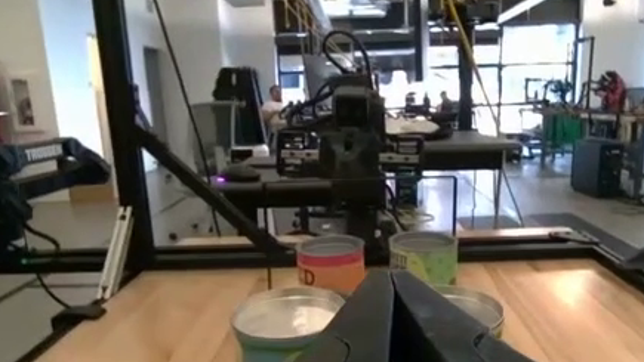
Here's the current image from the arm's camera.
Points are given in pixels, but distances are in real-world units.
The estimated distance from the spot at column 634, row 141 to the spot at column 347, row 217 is 464.2 centimeters.
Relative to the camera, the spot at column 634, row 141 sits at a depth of 436.0 centimeters.
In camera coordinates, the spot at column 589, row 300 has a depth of 58.8 centimeters.
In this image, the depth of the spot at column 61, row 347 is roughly 55.1 centimeters.
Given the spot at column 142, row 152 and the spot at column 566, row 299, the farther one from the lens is the spot at column 142, row 152.
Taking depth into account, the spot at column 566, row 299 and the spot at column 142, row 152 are 66.2 centimeters apart.
